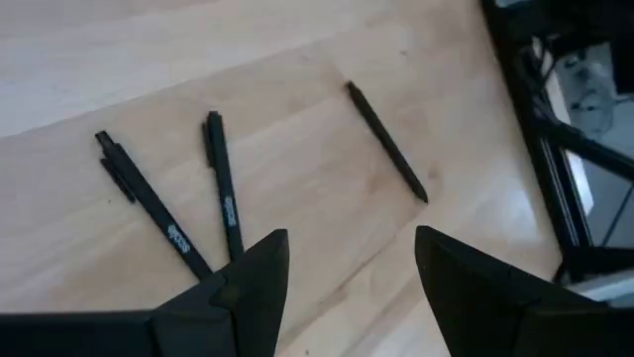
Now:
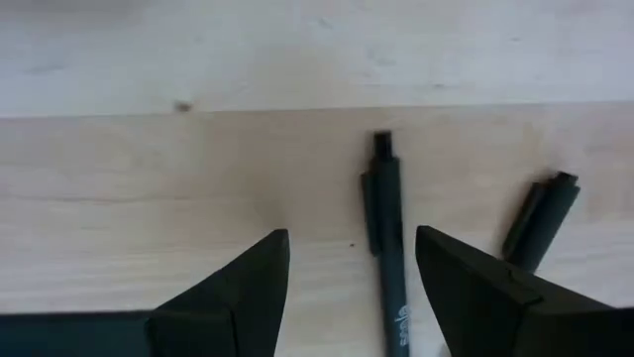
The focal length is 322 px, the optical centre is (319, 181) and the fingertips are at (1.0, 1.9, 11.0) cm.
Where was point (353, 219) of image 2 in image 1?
[104, 185]
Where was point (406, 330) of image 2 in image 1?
[182, 241]
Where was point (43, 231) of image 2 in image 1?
out of view
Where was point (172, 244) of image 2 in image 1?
out of view
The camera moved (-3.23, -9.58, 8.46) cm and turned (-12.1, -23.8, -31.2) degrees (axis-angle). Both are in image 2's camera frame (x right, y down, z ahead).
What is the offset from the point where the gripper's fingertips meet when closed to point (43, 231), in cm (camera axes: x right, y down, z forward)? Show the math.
In image 1: out of view, so can't triangulate
Depth ≈ 9.8 cm
Right of the camera = (x − centre x) × depth ÷ focal length = (43 − 319) × 9.8 ÷ 322 = -8.4 cm
Down from the camera = (y − centre y) × depth ÷ focal length = (231 − 181) × 9.8 ÷ 322 = 1.5 cm
From the fingertips = (right, down, depth) − fingertips = (-8.4, 1.5, 9.8) − (1.0, 1.9, 11.0) = (-9.4, -0.4, -1.2) cm
Is that point where the fingertips would close? no
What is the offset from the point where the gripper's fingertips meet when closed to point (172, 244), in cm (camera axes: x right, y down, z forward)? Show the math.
In image 1: out of view, so can't triangulate
Depth ≈ 10.4 cm
Right of the camera = (x − centre x) × depth ÷ focal length = (172 − 319) × 10.4 ÷ 322 = -4.7 cm
Down from the camera = (y − centre y) × depth ÷ focal length = (244 − 181) × 10.4 ÷ 322 = 2.0 cm
From the fingertips = (right, down, depth) − fingertips = (-4.7, 2.0, 10.4) − (1.0, 1.9, 11.0) = (-5.7, 0.1, -0.6) cm
Is that point where the fingertips would close? no
